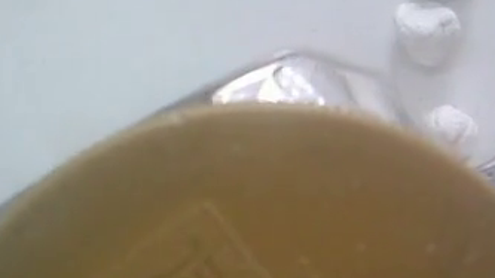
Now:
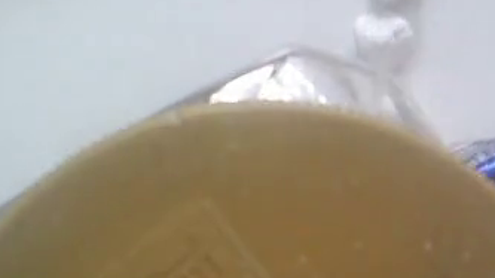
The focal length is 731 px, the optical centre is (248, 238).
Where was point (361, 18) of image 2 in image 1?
[402, 7]
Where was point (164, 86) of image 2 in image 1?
[176, 76]
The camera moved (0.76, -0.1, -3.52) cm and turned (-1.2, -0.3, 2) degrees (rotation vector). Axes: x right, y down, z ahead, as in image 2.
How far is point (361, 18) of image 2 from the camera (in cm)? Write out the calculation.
Match in image 1: (402, 7)
Lens distortion: small
Corrected for the turn = (402, 7) rotated by (1.2, 0.3, -2) degrees = (399, -16)
Parallax in x = 399 - 361 = 38 px
Pixels from centre = 399 - 248 = 151 px
Depth = (focal length * move right - pixels from centre * move ahead) / parallax = (731 * 0.76 - 151 * (-3.52)) / 38 = (555.56 - (-531.52)) / 38 = 1087.08 / 38 = 28.6 cm
